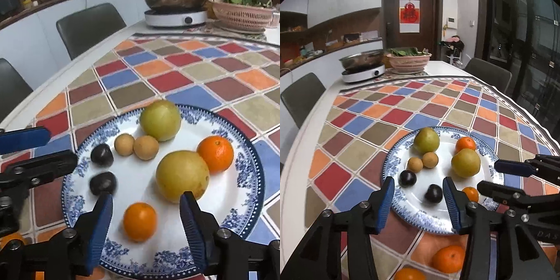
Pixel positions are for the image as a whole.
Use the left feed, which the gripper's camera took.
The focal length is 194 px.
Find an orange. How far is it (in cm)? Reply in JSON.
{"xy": [140, 222], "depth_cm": 14.5}
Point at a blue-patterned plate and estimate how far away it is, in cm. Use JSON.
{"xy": [253, 179], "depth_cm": 17.1}
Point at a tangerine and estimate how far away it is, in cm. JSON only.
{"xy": [216, 153], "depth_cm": 17.9}
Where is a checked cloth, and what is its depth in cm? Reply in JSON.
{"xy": [205, 79], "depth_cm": 33.2}
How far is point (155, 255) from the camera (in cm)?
14.4
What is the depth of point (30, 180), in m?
0.102
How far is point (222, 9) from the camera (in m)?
0.478
